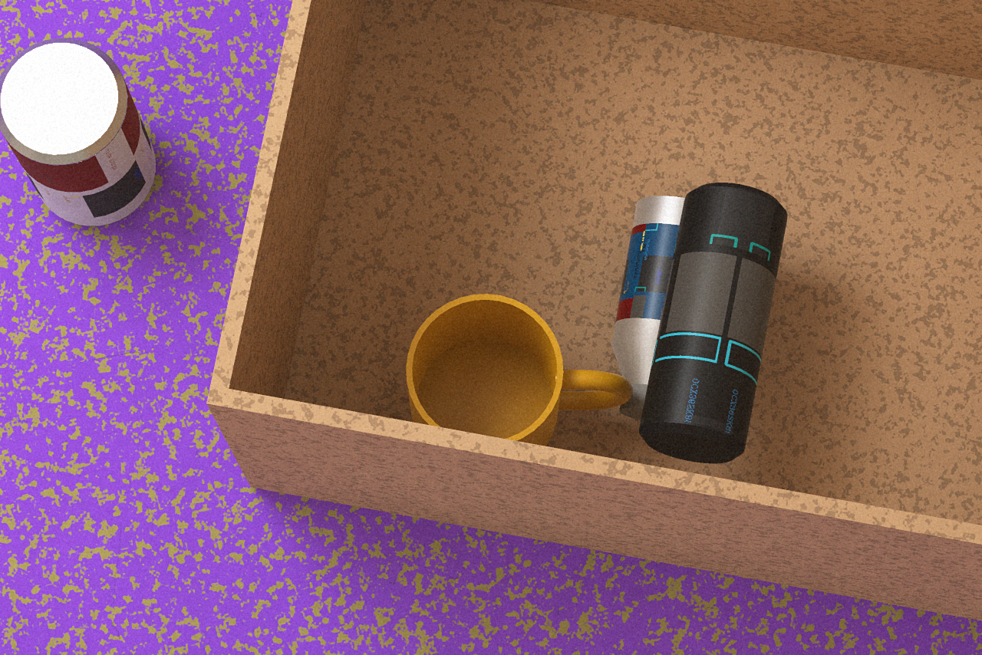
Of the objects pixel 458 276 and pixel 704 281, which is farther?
pixel 458 276

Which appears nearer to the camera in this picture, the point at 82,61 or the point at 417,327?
the point at 82,61

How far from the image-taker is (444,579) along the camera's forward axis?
1332 mm

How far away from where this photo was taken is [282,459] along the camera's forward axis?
1.236 m

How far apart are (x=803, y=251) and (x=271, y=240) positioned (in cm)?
32.6

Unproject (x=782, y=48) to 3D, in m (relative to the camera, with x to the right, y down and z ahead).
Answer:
(0.159, -0.152, 1.396)

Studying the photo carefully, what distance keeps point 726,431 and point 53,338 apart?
370mm

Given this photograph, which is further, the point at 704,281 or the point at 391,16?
the point at 391,16

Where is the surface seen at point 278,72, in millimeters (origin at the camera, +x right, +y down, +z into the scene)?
(-97, -116, 1163)

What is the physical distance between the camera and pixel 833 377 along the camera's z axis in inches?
53.30

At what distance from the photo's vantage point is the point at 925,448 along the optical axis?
134.5cm

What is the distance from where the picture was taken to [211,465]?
4.413 feet

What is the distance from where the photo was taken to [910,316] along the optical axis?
136.2cm

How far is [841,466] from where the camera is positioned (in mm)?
1343

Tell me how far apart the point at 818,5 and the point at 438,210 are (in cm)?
22.9

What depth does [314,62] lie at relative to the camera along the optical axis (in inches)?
48.26

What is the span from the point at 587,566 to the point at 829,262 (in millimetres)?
209

